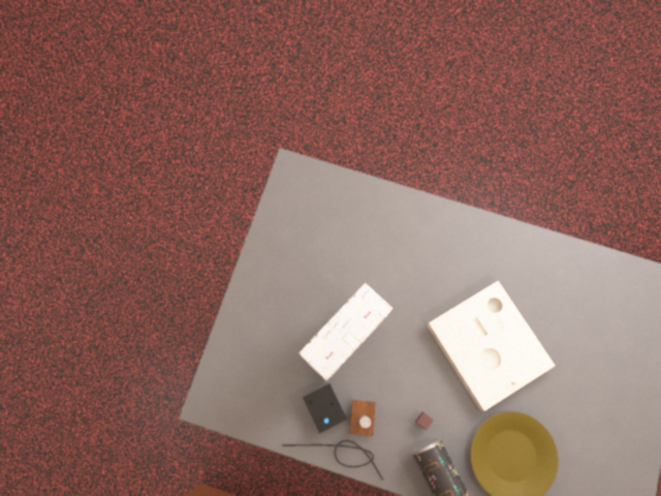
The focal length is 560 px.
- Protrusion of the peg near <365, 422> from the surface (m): 0.05 m
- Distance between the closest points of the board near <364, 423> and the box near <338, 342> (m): 0.07 m
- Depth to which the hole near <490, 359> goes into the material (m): 0.01 m
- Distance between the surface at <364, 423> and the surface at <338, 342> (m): 0.23 m
